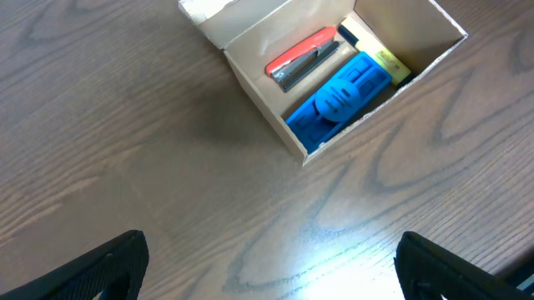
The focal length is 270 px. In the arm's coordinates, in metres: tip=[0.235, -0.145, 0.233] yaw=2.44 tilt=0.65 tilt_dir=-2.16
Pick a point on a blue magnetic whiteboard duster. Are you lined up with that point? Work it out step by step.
Blue magnetic whiteboard duster: pixel (321, 117)
Spot straight below the gripper: (283, 215)
Error right in the image ~ 0.045 m
Error up in the image ~ 0.115 m
Image right, in the arm's axes = (cos(yaw), sin(yaw)) = (cos(2.44), sin(2.44)) = (-0.764, 0.645)
Image up, in the arm's axes = (-sin(yaw), cos(yaw)) = (-0.645, -0.764)
Move = error right * image right + error up * image up = 0.045 * (-0.764, 0.645) + 0.115 * (-0.645, -0.764) = (-0.109, -0.059) m
New position = tip + move = (0.235, -0.145) + (-0.109, -0.059) = (0.126, -0.204) m
Length of the move = sqrt((-0.109)**2 + (-0.059)**2) = 0.124 m
Lined up (within 0.02 m)? 0.124 >= 0.02, so no
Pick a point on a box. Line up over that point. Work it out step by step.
Box: pixel (253, 28)
Spot straight below the gripper: (283, 215)
Error right in the image ~ -0.027 m
Error up in the image ~ 0.183 m
Image right, in the arm's axes = (cos(yaw), sin(yaw)) = (cos(2.44), sin(2.44)) = (-0.764, 0.645)
Image up, in the arm's axes = (-sin(yaw), cos(yaw)) = (-0.645, -0.764)
Move = error right * image right + error up * image up = -0.027 * (-0.764, 0.645) + 0.183 * (-0.645, -0.764) = (-0.097, -0.157) m
New position = tip + move = (0.235, -0.145) + (-0.097, -0.157) = (0.138, -0.302) m
Length of the move = sqrt((-0.097)**2 + (-0.157)**2) = 0.185 m
Lined up already (within 0.02 m)? 0.185 >= 0.02, so no
